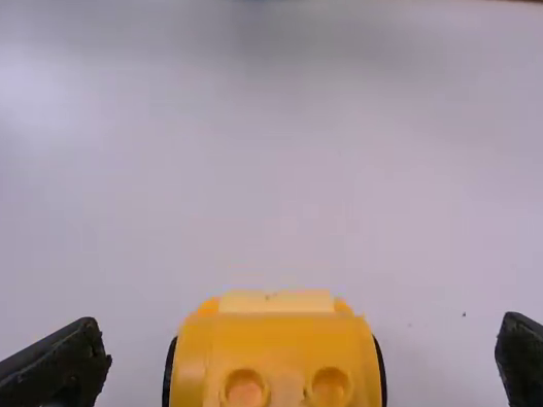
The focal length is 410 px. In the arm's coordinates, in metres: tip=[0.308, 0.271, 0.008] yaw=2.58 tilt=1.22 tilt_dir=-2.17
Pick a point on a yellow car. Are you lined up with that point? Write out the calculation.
Yellow car: pixel (276, 366)
Spot straight below the gripper: (300, 338)
Offset right in the picture ~ -0.006 m
Offset up in the picture ~ -0.007 m
Picture right, in the arm's axes = (cos(yaw), sin(yaw)) = (cos(2.58), sin(2.58)) = (-0.846, 0.533)
Picture up, in the arm's axes = (-sin(yaw), cos(yaw)) = (-0.533, -0.846)
Move = offset right * picture right + offset up * picture up = -0.006 * (-0.846, 0.533) + (-0.007) * (-0.533, -0.846) = (0.009, 0.003) m
Goal = tip + move = (0.308, 0.271) + (0.009, 0.003) = (0.317, 0.274) m
Length of the move = sqrt(0.009**2 + 0.003**2) = 0.009 m
Lined up (within 0.02 m)? 0.009 < 0.02, so yes
